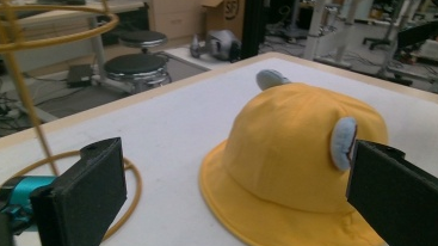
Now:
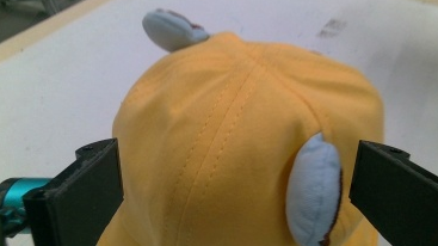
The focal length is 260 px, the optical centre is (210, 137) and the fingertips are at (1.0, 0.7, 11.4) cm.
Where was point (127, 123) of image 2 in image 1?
[249, 112]
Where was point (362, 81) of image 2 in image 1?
[370, 108]
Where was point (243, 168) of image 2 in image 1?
[310, 128]
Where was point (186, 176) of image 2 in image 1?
[284, 126]
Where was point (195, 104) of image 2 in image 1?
[288, 101]
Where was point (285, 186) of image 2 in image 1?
[331, 134]
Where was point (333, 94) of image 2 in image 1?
[354, 109]
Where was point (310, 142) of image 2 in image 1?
[342, 118]
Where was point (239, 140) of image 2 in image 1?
[309, 114]
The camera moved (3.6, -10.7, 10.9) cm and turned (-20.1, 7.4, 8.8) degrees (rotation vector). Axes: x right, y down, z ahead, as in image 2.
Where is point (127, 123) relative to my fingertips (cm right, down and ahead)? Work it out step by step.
Same point in image 1: (249, 112)
Lens distortion: small
With the camera's turn undone = (249, 112) rotated by (20.1, -7.4, -8.8) degrees = (205, 10)
Parallax in y = 10 - 123 = -113 px
Pixels from centre = 10 - 137 = -127 px
Depth = (focal length × move down - pixels from centre × move ahead) / parallax = (260 × (-10.7) - (-127) × 10.9) / (-113) = (-2782 - (-1384.3)) / (-113) = -1397.7 / (-113) = 12.4 cm
Right of the camera = (x - centre x) × depth / focal length = (127 - 210) × 12.4 / 260 = -4.0 cm
Down from the camera = (y - centre y) × depth / focal length = (123 - 137) × 12.4 / 260 = -0.7 cm
Offset = (right, down, depth) - fingertips = (-4.0, -0.7, 12.4) - (1.0, 0.7, 11.4) = (-5.0, -1.4, 1.0) cm
Between the fingers? maybe
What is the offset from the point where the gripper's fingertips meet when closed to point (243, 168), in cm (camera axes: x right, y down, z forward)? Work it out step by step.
Same point in image 1: (310, 128)
Lens distortion: small
With the camera's turn undone = (310, 128) rotated by (20.1, -7.4, -8.8) degrees = (270, 20)
Parallax in y = 20 - 168 = -148 px
Pixels from centre = 20 - 137 = -117 px
Depth = (focal length × move down - pixels from centre × move ahead) / parallax = (260 × (-10.7) - (-117) × 10.9) / (-148) = (-2782 - (-1275.3)) / (-148) = -1506.7 / (-148) = 10.2 cm
Right of the camera = (x - centre x) × depth / focal length = (243 - 210) × 10.2 / 260 = 1.3 cm
Down from the camera = (y - centre y) × depth / focal length = (168 - 137) × 10.2 / 260 = 1.2 cm
Offset = (right, down, depth) - fingertips = (1.3, 1.2, 10.2) - (1.0, 0.7, 11.4) = (0.3, 0.5, -1.2) cm
Between the fingers? yes
